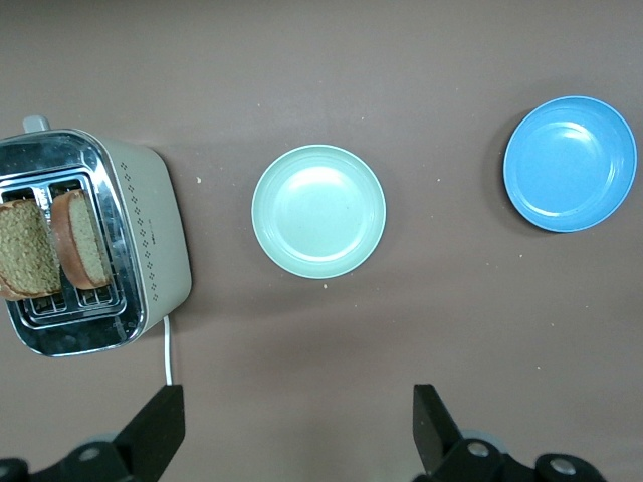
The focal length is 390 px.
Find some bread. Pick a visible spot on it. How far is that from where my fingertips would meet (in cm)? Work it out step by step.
Where the fingertips would meet: pixel (300, 392), depth ≈ 16.4 cm
Bread: pixel (30, 273), depth ≈ 41.6 cm
Ahead = object depth - fingertip depth = 41.6 - 16.4 = 25.2 cm
Right of the fingertips ≈ -30.7 cm
Down from the fingertips ≈ -3.2 cm
Straight-line distance = sqrt(ahead^2 + right^2 + down^2) = sqrt(25.2^2 + (-30.7)^2 + (-3.2)^2) = 39.8 cm
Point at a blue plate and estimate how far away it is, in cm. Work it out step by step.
Pixel: (570, 158)
Edges: (570, 96), (570, 231)
Apparent size = 231 - 96 = 135 px
Real size ≈ 20.0 cm
Depth = focal length * real size / apparent size = 390 * 20.0 / 135 = 57.8 cm
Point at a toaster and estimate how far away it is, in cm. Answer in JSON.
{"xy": [45, 163], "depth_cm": 41.0}
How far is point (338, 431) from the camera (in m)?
0.66
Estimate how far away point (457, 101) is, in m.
0.58
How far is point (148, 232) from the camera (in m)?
0.47
